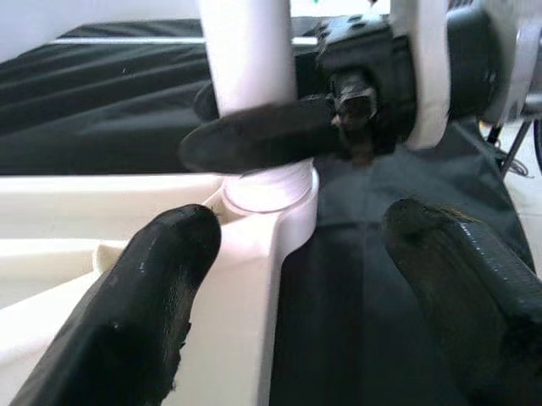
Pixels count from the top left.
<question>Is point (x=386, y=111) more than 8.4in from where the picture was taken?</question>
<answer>no</answer>
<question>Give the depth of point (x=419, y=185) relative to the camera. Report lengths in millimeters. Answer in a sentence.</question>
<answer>Relative to the camera, point (x=419, y=185) sits at a depth of 295mm.</answer>
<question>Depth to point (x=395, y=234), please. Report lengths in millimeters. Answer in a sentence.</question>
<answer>The distance between the lens and point (x=395, y=234) is 91mm.</answer>
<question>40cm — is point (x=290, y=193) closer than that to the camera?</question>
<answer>yes</answer>
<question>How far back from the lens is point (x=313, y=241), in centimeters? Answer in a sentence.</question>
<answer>Measured from the camera, point (x=313, y=241) is 26.2cm away.</answer>
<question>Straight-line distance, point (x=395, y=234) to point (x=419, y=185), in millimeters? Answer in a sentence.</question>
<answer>Going straight from point (x=395, y=234) to point (x=419, y=185) covers 225mm.</answer>
